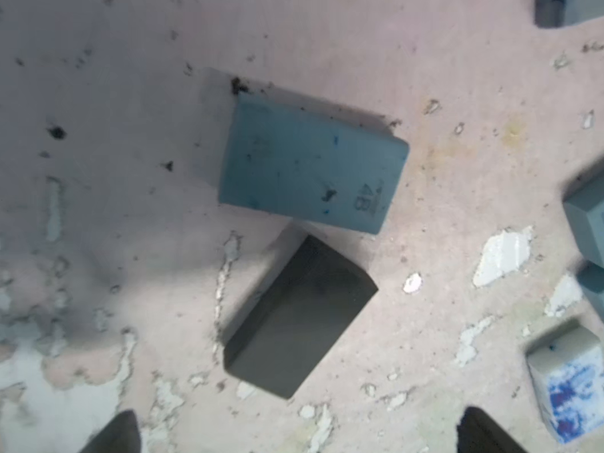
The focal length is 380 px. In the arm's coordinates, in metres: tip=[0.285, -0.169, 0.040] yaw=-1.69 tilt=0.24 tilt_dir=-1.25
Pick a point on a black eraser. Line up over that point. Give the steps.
Black eraser: at (297, 316)
Going straight down, the gripper lands at: (286, 363)
Gap right in the image ≈ 0.003 m
Gap up in the image ≈ 0.014 m
Image right, in the arm's axes = (cos(yaw), sin(yaw)) = (cos(-1.69), sin(-1.69)) = (-0.119, -0.993)
Image up, in the arm's axes = (-sin(yaw), cos(yaw)) = (0.993, -0.119)
Move = gap right * image right + gap up * image up = 0.003 * (-0.119, -0.993) + 0.014 * (0.993, -0.119) = (0.014, -0.005) m
New position = tip + move = (0.285, -0.169) + (0.014, -0.005) = (0.299, -0.174) m
Length of the move = sqrt(0.014^2 + (-0.005)^2) = 0.015 m
Lined up before moving (within 0.02 m)? 0.015 < 0.02, so yes
